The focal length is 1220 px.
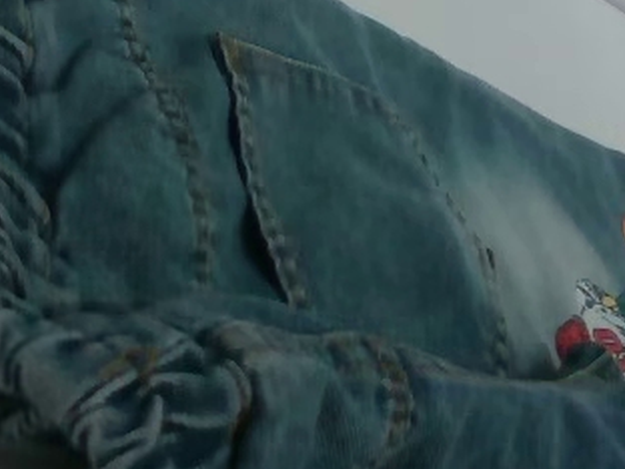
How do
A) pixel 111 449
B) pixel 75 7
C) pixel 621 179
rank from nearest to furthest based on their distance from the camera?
pixel 111 449
pixel 75 7
pixel 621 179

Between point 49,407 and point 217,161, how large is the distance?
0.411ft

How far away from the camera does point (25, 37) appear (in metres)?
0.272

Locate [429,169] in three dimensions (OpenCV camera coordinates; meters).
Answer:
(0.042, -0.024, 0.446)

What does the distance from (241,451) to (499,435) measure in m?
0.114

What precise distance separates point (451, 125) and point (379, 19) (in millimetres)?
57

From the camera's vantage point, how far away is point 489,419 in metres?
0.333

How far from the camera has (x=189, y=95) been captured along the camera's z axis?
330 mm

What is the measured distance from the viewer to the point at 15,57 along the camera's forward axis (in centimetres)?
26.5

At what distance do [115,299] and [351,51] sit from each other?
0.197 metres

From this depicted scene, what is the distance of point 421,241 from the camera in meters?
0.409

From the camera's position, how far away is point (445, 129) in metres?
0.480

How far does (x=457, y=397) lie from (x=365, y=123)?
127 millimetres

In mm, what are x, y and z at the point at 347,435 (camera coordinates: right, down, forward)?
(8, 45, 280)

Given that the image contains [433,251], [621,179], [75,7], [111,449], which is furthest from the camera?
[621,179]

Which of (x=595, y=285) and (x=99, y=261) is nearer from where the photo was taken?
(x=99, y=261)

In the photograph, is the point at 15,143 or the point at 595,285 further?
the point at 595,285

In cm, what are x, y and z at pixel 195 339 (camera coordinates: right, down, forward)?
(-2.4, 2.2, 25.0)

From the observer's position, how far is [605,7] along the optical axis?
0.809 m

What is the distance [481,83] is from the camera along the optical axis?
53.5 cm

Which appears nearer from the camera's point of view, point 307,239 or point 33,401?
point 33,401

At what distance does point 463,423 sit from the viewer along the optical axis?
1.060 ft

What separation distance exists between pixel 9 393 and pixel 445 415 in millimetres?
130
